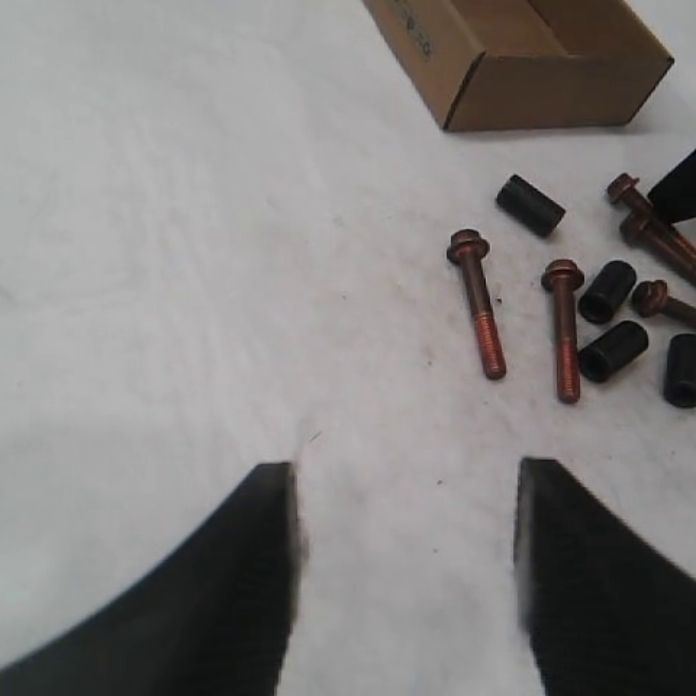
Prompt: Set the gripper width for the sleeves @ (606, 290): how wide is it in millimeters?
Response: about 18 mm

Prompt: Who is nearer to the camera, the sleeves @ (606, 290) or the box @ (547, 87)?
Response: the sleeves

